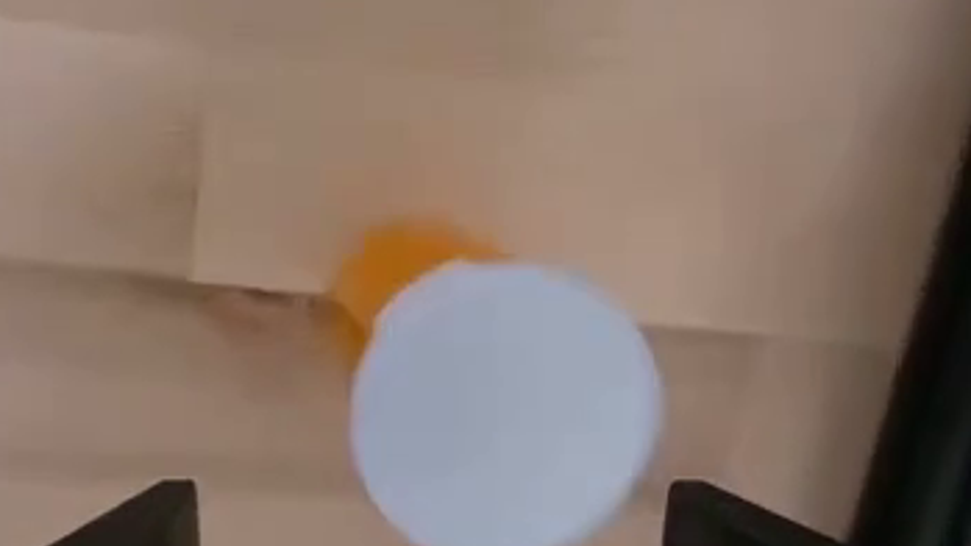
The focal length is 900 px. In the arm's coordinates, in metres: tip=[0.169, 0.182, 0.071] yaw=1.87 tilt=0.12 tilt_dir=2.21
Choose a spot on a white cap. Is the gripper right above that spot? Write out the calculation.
White cap: at (510, 380)
Going straight down, the gripper lands at: (414, 449)
Offset right in the image ≈ 0.013 m
Offset up in the image ≈ 0.009 m
Image right, in the arm's axes = (cos(yaw), sin(yaw)) = (cos(1.87), sin(1.87)) = (-0.295, 0.956)
Image up, in the arm's axes = (-sin(yaw), cos(yaw)) = (-0.956, -0.295)
Move = offset right × image right + offset up × image up = 0.013 × (-0.295, 0.956) + 0.009 × (-0.956, -0.295) = (-0.012, 0.010) m
Goal = tip + move = (0.169, 0.182) + (-0.012, 0.010) = (0.157, 0.192) m
Distance to move = √((-0.012)² + 0.010²) = 0.016 m
Lined up (within 0.02 m)? 0.016 < 0.02, so yes
